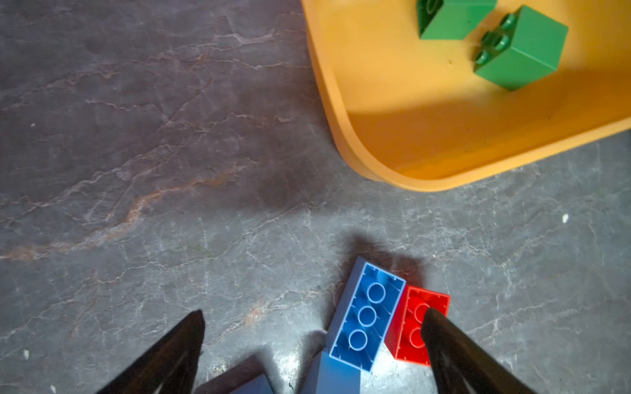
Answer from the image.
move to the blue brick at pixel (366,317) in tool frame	Right by 4 centimetres / down by 6 centimetres / forward by 4 centimetres.
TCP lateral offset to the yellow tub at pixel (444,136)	Right by 11 centimetres.
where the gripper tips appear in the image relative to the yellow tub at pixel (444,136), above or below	Below.
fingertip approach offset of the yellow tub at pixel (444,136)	12 centimetres.
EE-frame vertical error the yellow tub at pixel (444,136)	Up by 5 centimetres.
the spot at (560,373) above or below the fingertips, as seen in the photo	Below.
